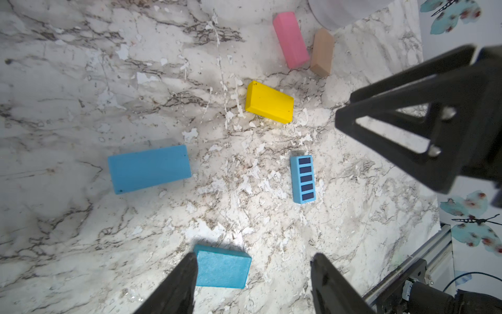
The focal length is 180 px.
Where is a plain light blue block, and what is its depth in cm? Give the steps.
Position in the image: (149, 168)
Opposite edges: (146, 150), (153, 185)
Size in the image = √((153 - 146)² + (185 - 150)²) = 36 px
Actual size ≈ 2.8 cm
Depth = focal length · actual size / size in the image = 180 · 2.8 / 36 = 14.0 cm
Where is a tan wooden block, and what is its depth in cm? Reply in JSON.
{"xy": [323, 39], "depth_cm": 26.5}
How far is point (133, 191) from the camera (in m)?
0.15
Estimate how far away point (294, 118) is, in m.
0.25
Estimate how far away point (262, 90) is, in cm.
20.3
